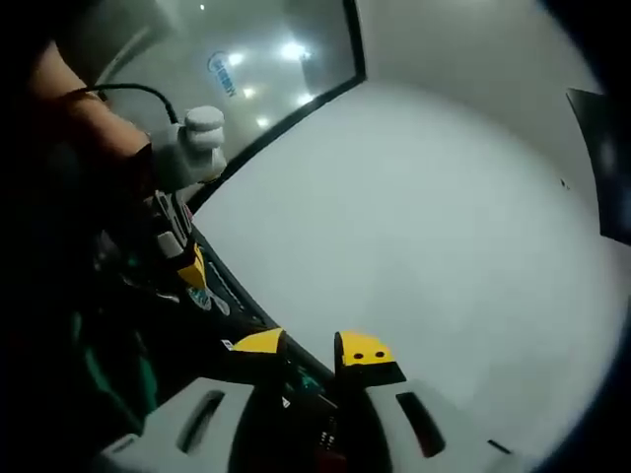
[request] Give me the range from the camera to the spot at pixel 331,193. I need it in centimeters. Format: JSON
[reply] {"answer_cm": 78.5}
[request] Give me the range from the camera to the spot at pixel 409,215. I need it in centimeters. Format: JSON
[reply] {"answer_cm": 67.5}
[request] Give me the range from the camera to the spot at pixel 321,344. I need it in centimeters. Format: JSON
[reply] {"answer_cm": 55.2}
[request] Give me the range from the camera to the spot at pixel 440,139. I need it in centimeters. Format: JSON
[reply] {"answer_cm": 81.6}
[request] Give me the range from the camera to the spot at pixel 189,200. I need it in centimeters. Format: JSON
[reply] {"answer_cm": 89.6}
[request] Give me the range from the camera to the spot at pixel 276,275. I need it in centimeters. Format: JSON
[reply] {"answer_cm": 68.1}
